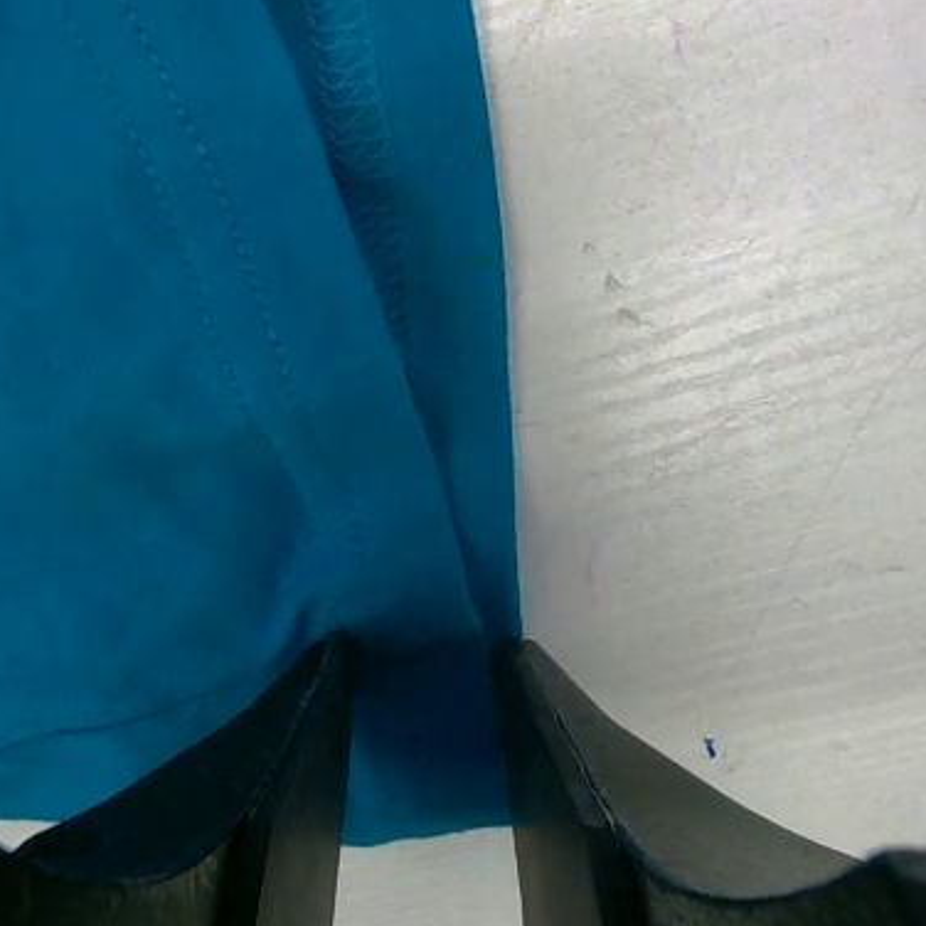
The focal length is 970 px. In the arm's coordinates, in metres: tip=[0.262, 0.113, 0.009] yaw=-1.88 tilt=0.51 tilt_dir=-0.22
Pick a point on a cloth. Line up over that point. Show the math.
Cloth: at (65, 323)
Where the gripper would land: (424, 659)
Gap right in the picture ≈ -0.048 m
Gap up in the picture ≈ 0.052 m
Picture right, in the arm's axes = (cos(yaw), sin(yaw)) = (cos(-1.88), sin(-1.88)) = (-0.304, -0.953)
Picture up, in the arm's axes = (-sin(yaw), cos(yaw)) = (0.953, -0.304)
Move = gap right × picture right + gap up × picture up = -0.048 × (-0.304, -0.953) + 0.052 × (0.953, -0.304) = (0.064, 0.030) m
Goal = tip + move = (0.262, 0.113) + (0.064, 0.030) = (0.326, 0.143) m
Distance to move = √(0.064² + 0.030²) = 0.071 m
Lined up before the move (within 0.02 m)? 0.071 ≥ 0.02, so no
